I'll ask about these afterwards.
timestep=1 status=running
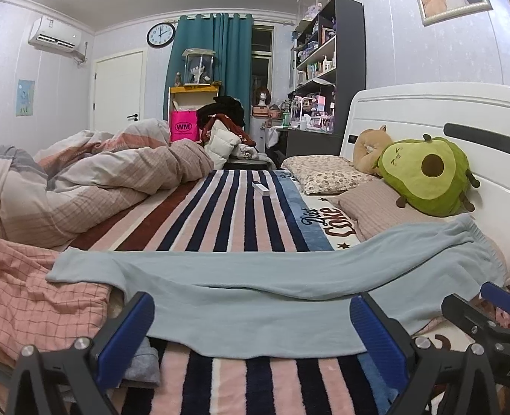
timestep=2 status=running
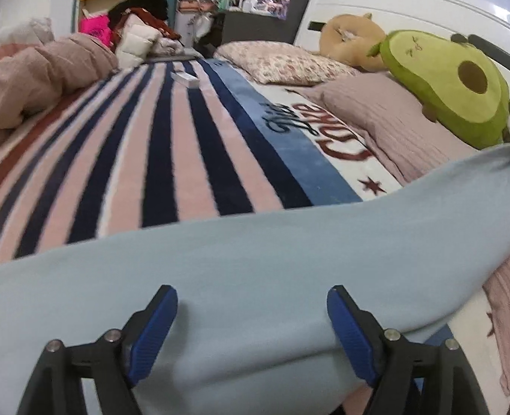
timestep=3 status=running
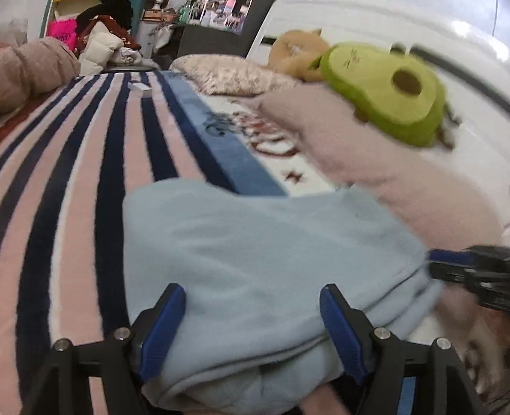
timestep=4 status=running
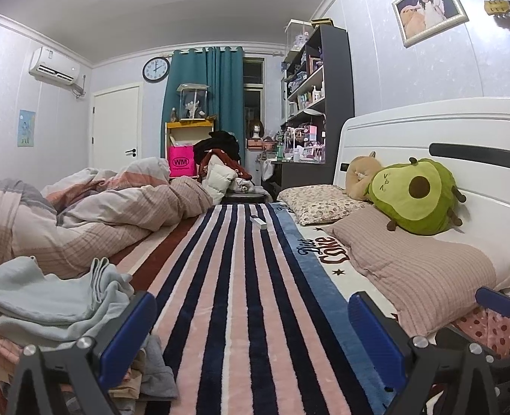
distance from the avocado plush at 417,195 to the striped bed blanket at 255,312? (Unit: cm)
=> 65.2
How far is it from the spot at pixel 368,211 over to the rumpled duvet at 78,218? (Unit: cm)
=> 107.4
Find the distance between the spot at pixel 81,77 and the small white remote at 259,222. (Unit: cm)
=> 355.1
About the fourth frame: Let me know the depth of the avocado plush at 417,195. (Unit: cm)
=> 65.4
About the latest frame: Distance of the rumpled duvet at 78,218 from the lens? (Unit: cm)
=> 61.3
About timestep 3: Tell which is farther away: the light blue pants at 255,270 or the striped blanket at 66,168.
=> striped blanket
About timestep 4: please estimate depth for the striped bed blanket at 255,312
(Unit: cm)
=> 44.5
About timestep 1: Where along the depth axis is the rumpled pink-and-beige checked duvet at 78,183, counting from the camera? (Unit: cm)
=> 58.4
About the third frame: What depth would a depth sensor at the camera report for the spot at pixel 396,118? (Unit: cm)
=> 43.9
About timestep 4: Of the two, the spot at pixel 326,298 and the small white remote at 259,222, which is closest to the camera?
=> spot at pixel 326,298
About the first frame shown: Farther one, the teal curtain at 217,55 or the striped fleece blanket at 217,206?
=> teal curtain
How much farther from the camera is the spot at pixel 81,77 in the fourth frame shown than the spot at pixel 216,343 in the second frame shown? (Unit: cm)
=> 220.0
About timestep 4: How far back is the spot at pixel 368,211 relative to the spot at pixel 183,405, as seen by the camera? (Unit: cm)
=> 63.5
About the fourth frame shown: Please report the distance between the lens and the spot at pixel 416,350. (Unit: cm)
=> 5.9
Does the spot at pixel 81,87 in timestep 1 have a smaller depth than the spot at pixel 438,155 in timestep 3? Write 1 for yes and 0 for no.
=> 0
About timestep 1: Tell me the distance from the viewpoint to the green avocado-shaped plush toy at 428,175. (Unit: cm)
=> 58.9
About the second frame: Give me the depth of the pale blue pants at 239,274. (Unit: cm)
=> 14.9
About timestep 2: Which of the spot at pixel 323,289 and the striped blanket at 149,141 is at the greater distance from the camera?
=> striped blanket at 149,141
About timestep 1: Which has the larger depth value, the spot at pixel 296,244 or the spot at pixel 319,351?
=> spot at pixel 296,244
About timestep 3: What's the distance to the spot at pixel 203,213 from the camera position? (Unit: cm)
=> 15.9
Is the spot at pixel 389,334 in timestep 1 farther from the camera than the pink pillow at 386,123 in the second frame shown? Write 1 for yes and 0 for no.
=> 0
